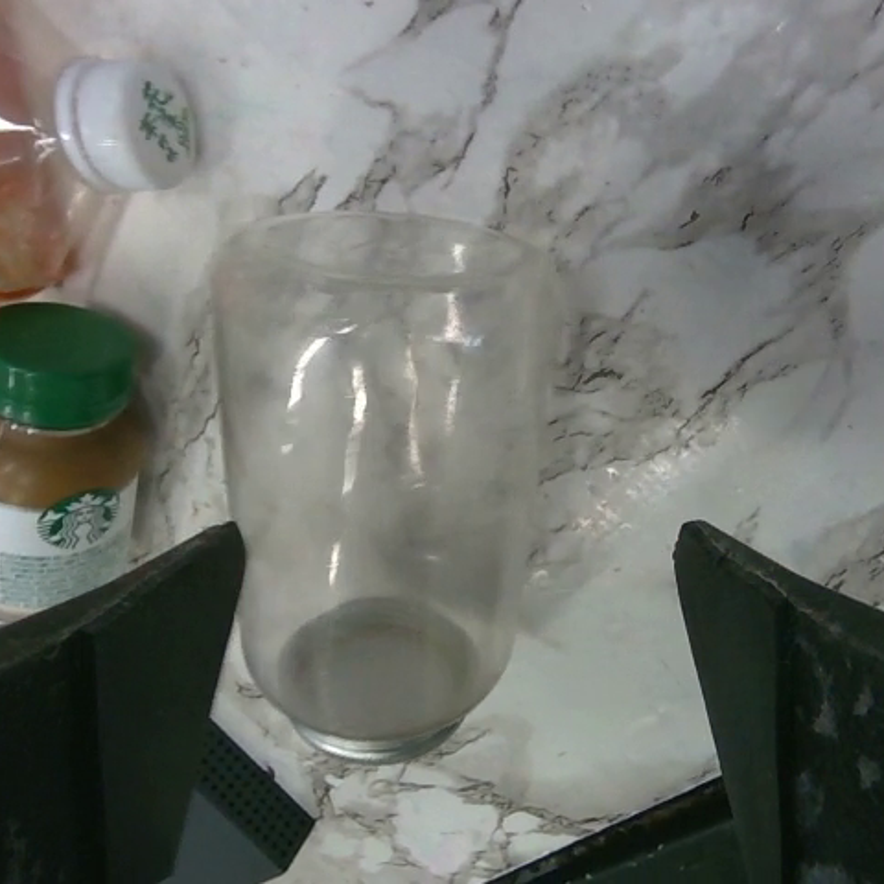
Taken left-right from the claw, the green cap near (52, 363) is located 11.2 cm to the left.
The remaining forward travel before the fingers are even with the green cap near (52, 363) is 6.1 cm.
